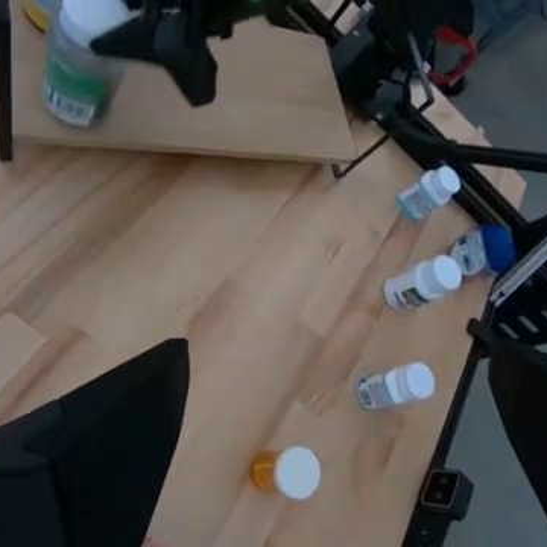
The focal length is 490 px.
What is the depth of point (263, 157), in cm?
57.8
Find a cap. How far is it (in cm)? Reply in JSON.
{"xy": [295, 465], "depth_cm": 44.7}
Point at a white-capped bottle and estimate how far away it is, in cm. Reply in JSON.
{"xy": [400, 386], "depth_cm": 52.9}
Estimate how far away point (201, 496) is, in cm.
46.1
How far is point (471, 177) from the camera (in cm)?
81.6
